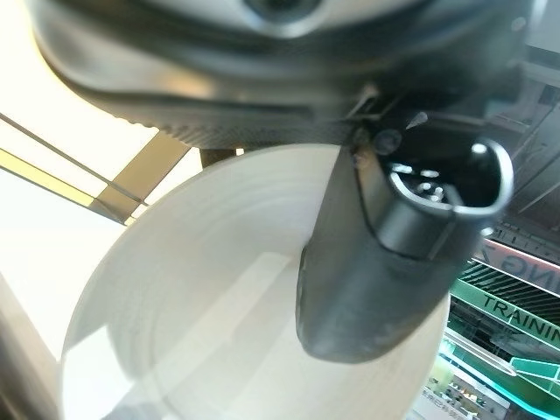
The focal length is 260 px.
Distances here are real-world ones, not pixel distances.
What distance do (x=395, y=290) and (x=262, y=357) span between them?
9.4 centimetres

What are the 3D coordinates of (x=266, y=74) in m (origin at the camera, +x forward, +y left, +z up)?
(0.045, 0.004, 0.025)

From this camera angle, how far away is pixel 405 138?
52 millimetres

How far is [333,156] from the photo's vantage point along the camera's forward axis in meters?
0.070

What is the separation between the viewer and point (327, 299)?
0.092 m

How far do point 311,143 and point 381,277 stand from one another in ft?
0.122

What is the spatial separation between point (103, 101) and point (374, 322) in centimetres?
9.4

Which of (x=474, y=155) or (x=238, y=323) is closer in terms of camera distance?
(x=474, y=155)

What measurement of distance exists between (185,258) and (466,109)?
9.6 cm

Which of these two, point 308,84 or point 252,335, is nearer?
point 308,84

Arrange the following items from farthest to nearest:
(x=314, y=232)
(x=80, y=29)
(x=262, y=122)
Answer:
(x=314, y=232)
(x=262, y=122)
(x=80, y=29)

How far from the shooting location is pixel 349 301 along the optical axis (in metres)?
0.079

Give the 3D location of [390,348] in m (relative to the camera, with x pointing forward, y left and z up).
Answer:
(0.122, -0.045, -0.057)

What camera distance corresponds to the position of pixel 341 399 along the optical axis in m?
0.142

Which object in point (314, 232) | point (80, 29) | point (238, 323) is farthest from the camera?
point (238, 323)

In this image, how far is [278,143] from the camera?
2.81 inches

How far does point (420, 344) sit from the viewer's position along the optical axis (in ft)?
0.475

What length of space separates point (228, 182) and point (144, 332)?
7.3 cm

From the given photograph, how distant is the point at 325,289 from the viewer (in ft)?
0.306

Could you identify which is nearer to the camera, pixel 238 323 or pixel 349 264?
pixel 349 264

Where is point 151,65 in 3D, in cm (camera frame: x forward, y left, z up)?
(4.3, 2.2, 2.5)

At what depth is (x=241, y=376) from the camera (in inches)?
5.20

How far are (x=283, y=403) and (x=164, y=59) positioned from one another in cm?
15.4
